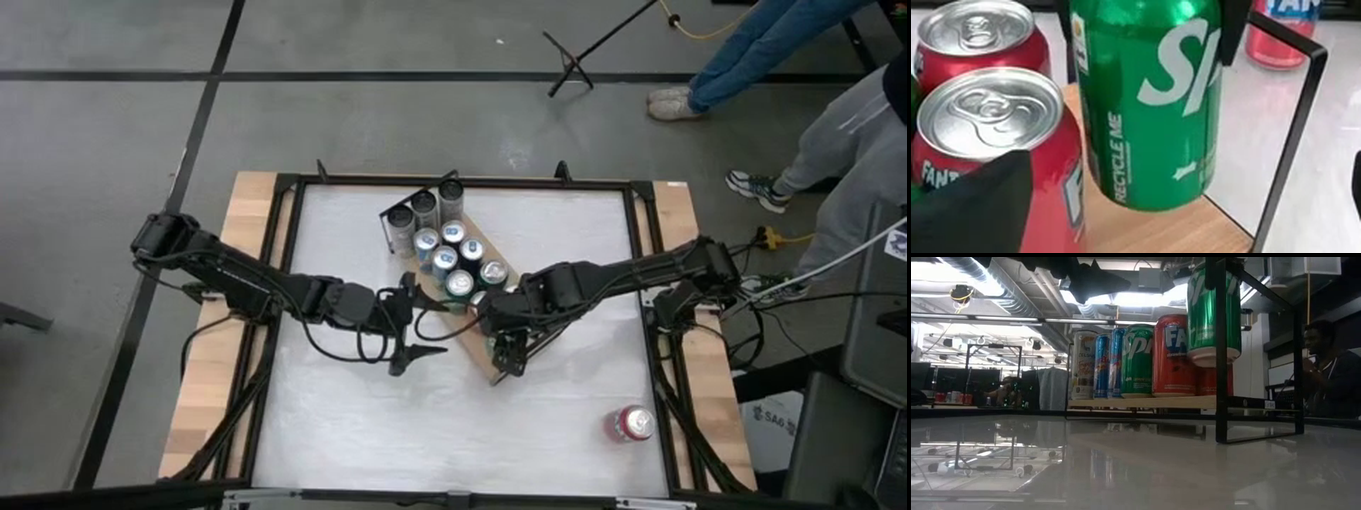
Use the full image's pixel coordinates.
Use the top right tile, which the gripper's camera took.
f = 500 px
(1) Which one is deeper in the image, pixel (1160, 194) or the green can @ (1146, 68)?
Solution: Looks like pixel (1160, 194).
(2) Say the depth of pixel (1177, 23). Report lengths in metres.
Solution: Roughly 0.179 m from the viewpoint.
(3) Camera-wise, pixel (1183, 245) or pixel (1267, 79), which is closer?
Solution: Pixel (1183, 245) is nearer.
(4) what is distance of pixel (1202, 18) to the camera
Report lengths in metres.
Solution: Its depth is about 0.184 m.
(5) How much depth separates pixel (1038, 163) from pixel (1274, 227)? Report lengths in metres.
Solution: My estimate is 0.179 m.
